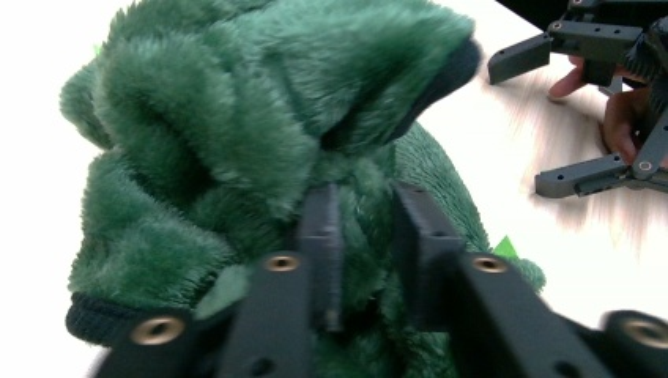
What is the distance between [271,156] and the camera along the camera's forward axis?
8.3 cm

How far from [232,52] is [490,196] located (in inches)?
6.61

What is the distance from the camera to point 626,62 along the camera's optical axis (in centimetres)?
20.5

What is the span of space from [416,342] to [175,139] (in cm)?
7.8

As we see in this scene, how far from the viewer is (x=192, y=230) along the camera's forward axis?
8.6cm

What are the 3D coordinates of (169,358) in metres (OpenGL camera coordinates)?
(-0.025, -0.025, -0.051)

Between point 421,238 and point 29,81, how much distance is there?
18.2cm

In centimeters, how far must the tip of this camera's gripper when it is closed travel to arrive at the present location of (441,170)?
3.4

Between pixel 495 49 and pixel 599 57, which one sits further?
pixel 495 49

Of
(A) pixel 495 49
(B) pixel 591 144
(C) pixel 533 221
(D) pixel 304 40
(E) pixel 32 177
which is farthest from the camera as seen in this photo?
(A) pixel 495 49

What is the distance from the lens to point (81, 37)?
0.171 m

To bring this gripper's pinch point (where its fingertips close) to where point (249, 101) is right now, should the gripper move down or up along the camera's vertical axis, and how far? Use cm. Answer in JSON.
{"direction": "up", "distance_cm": 2.8}

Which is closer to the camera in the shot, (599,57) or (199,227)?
(199,227)

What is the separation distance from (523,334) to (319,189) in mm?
59

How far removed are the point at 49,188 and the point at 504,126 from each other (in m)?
0.253

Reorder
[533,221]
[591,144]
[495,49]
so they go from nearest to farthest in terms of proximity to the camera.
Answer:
[533,221], [591,144], [495,49]

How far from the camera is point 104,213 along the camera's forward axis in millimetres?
81

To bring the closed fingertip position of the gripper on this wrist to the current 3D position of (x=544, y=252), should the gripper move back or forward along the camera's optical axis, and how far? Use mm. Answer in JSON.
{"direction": "forward", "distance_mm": 74}

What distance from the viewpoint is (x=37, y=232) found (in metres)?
0.123

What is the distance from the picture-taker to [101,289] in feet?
0.252

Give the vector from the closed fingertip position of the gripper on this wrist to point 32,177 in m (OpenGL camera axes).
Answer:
(-0.127, 0.012, -0.018)

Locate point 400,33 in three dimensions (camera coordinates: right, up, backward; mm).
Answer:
(16, 37, -81)

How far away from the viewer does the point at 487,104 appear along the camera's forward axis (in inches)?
9.44

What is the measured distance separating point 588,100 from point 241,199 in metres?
0.315

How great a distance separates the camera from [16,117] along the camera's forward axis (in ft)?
0.465

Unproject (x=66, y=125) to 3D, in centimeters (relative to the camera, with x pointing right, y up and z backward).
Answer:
(-11.5, 2.8, -14.6)
